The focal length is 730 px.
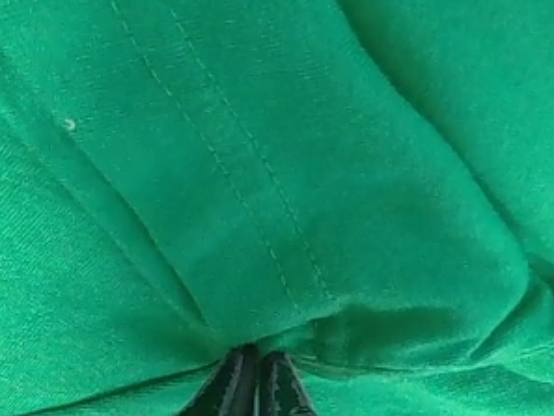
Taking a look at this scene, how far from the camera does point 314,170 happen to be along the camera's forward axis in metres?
0.12

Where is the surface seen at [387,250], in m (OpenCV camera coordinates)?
(0.020, 0.008, 0.132)

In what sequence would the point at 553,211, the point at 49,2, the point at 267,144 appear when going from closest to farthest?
the point at 49,2, the point at 267,144, the point at 553,211

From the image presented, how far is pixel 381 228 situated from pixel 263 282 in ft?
0.08

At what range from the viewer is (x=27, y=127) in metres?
0.10

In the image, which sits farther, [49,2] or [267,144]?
[267,144]

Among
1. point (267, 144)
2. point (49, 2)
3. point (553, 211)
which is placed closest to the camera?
point (49, 2)

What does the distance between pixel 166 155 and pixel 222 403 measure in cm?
3.9

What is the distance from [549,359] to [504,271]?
0.109 ft

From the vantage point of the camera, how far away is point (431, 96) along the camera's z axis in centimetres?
11.7

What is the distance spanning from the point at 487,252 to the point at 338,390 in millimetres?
46

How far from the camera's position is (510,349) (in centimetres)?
15.0

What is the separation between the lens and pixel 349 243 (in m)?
0.13

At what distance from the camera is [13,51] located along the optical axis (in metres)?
0.10

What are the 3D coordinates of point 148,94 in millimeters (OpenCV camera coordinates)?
(-18, -16, 106)

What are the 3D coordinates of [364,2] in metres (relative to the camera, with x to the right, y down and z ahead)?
(0.012, -0.028, 0.105)

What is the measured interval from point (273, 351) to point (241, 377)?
0.061 ft

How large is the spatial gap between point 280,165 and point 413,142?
0.02m

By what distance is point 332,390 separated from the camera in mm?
156

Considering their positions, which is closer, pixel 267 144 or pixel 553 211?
pixel 267 144

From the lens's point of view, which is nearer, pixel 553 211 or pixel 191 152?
pixel 191 152

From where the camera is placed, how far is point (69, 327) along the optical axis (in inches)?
5.11

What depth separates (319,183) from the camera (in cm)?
12.2
